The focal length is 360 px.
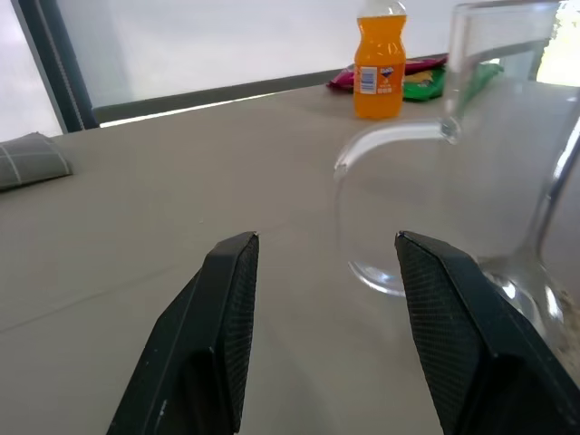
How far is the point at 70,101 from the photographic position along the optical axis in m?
0.604

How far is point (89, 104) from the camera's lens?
2.030 feet

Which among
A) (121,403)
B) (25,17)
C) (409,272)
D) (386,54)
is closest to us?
(121,403)

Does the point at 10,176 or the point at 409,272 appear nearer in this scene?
the point at 409,272

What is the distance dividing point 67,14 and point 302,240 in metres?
0.617

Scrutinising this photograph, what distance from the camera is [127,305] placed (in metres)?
0.178

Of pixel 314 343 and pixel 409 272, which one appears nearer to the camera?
pixel 409 272

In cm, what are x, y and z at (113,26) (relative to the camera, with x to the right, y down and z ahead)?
(-30.5, -33.2, 60.5)

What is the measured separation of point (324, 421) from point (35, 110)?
71.2cm

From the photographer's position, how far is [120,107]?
0.646 meters

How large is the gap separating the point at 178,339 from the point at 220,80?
74.0 cm

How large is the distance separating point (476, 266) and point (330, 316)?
8.9 cm

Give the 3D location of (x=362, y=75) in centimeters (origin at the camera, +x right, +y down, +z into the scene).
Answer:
(8.6, -17.4, 43.1)

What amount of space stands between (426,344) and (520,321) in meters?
0.022

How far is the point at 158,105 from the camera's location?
679 mm

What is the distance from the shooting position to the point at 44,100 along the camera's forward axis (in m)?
0.605

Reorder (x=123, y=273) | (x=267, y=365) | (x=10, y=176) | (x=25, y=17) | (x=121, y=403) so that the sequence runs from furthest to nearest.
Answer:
(x=25, y=17) > (x=10, y=176) > (x=123, y=273) > (x=267, y=365) > (x=121, y=403)

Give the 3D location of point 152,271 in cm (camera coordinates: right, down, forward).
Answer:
(-7.8, 2.9, 20.1)

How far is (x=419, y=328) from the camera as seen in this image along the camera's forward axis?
84 millimetres

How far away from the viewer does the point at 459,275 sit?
0.230ft

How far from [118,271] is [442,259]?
184mm

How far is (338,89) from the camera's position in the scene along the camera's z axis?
0.618m

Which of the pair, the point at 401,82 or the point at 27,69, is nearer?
the point at 401,82
